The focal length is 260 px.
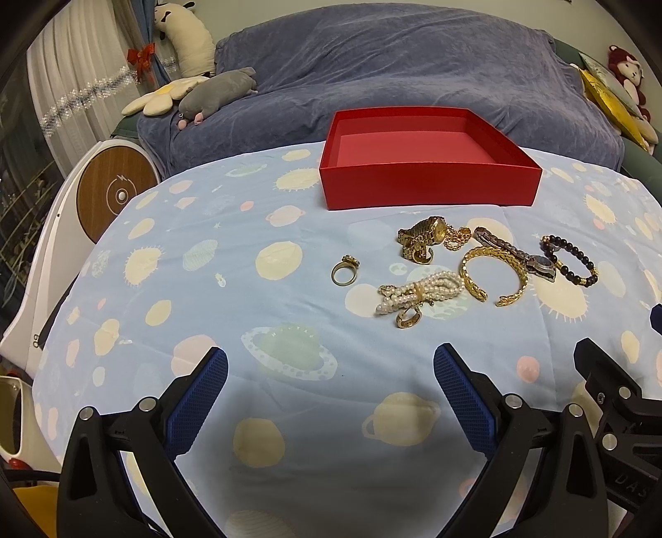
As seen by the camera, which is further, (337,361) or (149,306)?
(149,306)

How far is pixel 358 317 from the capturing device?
176mm

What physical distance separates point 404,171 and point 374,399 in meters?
0.194

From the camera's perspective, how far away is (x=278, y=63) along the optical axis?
100.3cm

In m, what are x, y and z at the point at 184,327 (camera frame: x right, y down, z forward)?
(-0.129, 0.043, 0.193)

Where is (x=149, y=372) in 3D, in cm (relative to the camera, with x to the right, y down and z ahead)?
(-15.6, 8.0, 16.7)

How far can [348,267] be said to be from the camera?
207mm

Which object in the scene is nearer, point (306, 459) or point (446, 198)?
point (306, 459)

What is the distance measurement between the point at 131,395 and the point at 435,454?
0.234m

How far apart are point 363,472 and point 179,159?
48.63 inches

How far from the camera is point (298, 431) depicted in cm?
13.0

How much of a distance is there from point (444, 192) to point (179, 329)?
0.281 m

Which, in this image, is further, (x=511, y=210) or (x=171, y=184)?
(x=171, y=184)

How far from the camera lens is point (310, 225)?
0.251 meters

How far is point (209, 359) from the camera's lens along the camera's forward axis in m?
0.098

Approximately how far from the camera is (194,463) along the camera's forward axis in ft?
0.385

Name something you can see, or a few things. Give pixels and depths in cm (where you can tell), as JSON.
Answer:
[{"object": "gold ring", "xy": [344, 271]}, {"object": "silver watch", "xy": [526, 257], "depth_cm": 17.6}, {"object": "wooden disc", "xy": [116, 190]}, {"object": "pearl bracelet", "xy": [418, 294]}, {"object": "gold watch", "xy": [426, 236], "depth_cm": 20.4}, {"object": "dark bead bracelet", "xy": [575, 265]}]

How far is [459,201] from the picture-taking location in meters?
0.234
